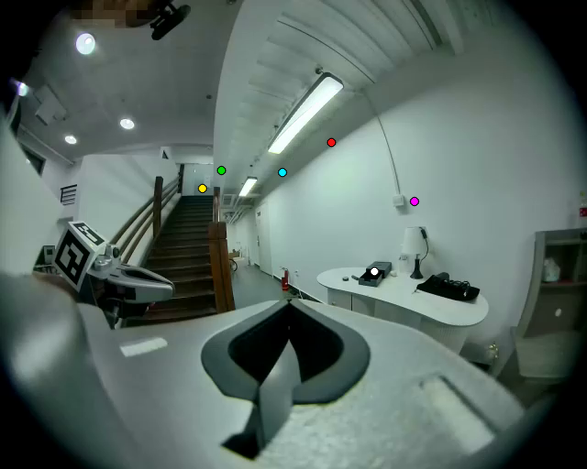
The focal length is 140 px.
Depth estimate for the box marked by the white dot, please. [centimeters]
96
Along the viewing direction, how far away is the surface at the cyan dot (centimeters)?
277
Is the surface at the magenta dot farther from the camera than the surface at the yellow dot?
no
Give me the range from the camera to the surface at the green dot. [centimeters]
227
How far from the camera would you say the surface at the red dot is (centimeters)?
155
